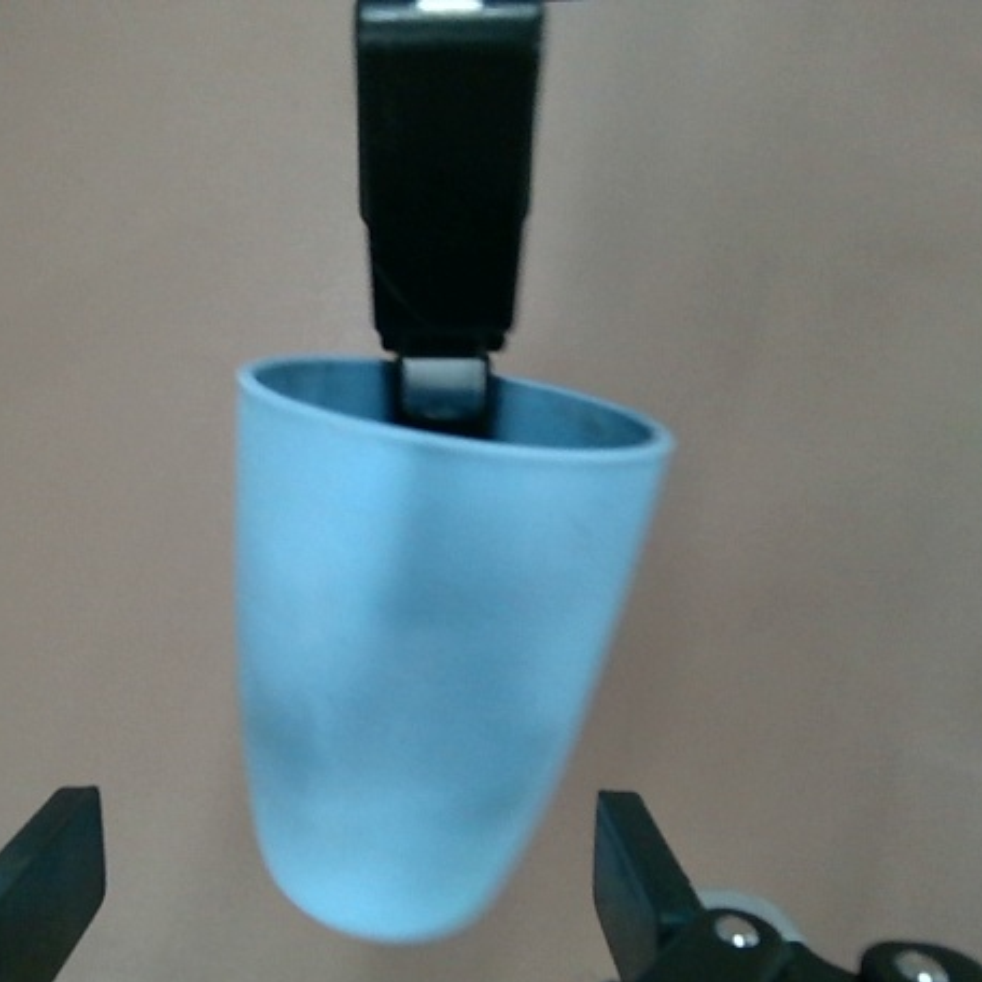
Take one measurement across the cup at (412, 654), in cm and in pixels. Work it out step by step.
Actual size ≈ 10.3 cm
Edge pixels: (237, 629), (595, 681)
Size in the image = √((595 - 237)² + (681 - 629)²) = 362 px
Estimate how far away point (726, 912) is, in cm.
11.1
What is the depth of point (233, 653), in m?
0.57
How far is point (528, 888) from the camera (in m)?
0.55
